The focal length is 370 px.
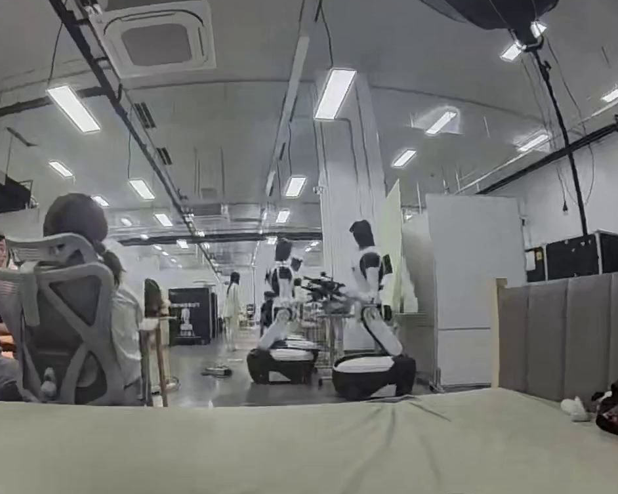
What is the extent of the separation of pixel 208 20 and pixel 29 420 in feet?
10.978

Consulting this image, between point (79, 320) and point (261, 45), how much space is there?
5.589m

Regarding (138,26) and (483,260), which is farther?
(483,260)

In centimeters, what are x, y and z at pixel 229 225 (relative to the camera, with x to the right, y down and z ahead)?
(-174.9, -50.6, 829.5)

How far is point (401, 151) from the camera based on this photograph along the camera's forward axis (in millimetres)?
7539

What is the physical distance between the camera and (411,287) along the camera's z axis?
3.908m

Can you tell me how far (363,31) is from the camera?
5.528 metres

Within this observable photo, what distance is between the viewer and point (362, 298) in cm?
312.2

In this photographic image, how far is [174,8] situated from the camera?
2.691m

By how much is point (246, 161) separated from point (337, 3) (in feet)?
13.981

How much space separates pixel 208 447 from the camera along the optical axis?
2.187 ft

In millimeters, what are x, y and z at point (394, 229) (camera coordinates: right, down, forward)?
(965, -215, 4207)

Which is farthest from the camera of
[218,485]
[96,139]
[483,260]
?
[96,139]

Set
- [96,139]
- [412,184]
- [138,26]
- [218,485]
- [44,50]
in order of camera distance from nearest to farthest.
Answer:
[218,485], [138,26], [44,50], [96,139], [412,184]

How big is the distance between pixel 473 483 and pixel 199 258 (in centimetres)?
766.9

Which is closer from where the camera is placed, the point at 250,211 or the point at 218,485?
the point at 218,485

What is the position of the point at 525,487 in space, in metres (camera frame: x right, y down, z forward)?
(0.374, 0.348, 0.460)

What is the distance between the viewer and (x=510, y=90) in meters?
6.755

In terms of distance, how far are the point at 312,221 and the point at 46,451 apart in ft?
25.561

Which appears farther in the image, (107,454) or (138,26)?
(138,26)

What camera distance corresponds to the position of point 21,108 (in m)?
4.131

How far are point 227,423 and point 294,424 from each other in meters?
0.168

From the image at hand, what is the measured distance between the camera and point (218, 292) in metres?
7.524
